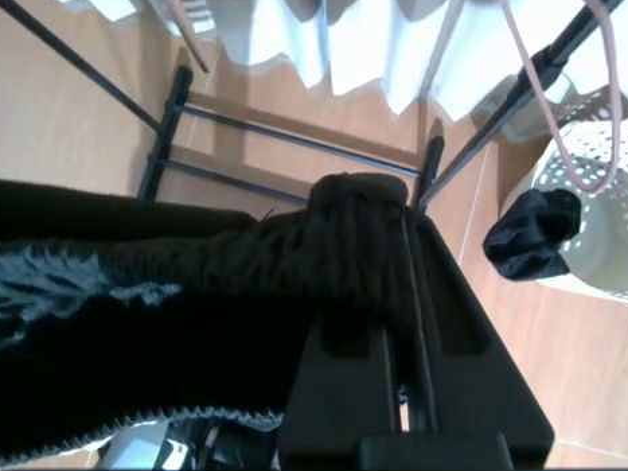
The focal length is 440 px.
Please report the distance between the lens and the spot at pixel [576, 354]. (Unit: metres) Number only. 1.138
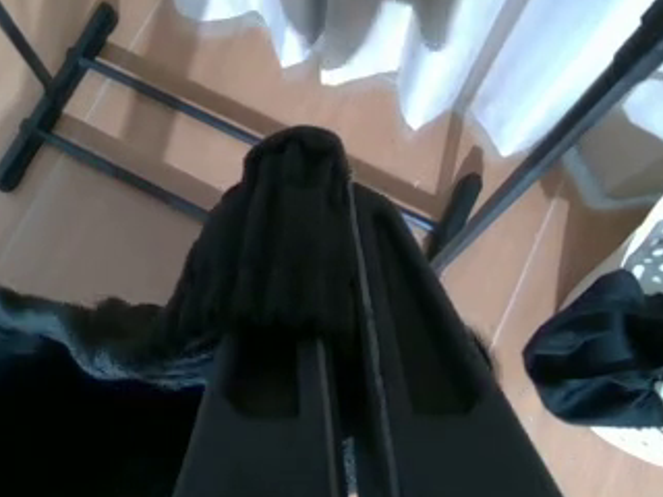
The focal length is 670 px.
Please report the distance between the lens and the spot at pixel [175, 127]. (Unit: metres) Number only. 1.218
